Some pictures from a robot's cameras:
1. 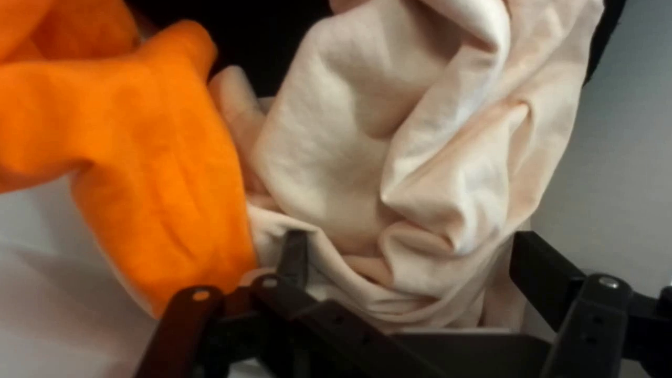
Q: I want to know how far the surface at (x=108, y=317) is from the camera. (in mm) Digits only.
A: 157
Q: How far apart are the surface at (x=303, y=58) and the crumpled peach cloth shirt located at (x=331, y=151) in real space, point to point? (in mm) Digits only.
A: 32
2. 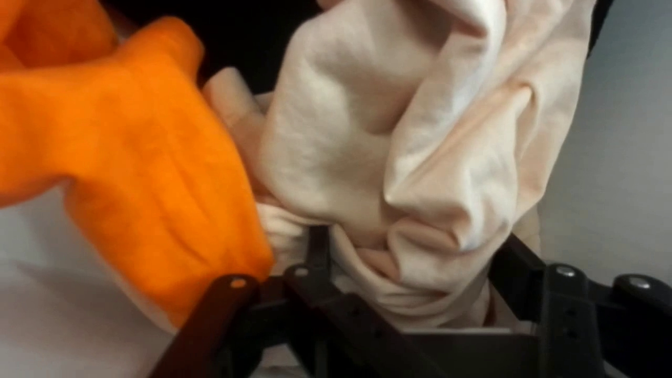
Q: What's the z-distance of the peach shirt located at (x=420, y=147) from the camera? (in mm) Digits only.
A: 124
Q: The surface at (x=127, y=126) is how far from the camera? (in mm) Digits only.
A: 116
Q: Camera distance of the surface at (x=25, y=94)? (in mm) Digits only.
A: 102
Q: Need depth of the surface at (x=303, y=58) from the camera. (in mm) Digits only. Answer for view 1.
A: 122
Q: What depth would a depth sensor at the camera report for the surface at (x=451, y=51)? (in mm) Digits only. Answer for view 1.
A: 121
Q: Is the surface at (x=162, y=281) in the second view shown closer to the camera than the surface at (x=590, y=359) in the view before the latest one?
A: no
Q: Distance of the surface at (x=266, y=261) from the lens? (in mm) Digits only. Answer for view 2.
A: 139
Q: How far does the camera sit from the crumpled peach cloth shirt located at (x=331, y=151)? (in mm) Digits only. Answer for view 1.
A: 133
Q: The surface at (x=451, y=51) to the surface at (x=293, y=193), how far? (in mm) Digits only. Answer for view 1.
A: 70
